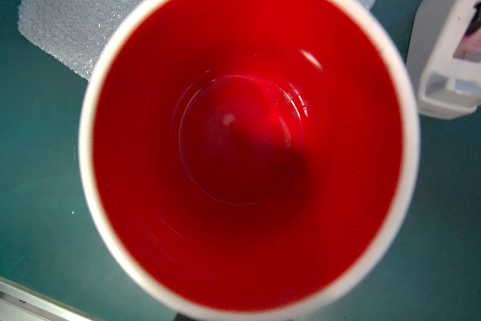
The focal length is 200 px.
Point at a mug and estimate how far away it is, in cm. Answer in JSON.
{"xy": [249, 135], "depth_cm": 12.9}
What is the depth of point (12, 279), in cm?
25.8
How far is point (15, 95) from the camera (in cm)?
27.7
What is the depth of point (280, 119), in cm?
12.6
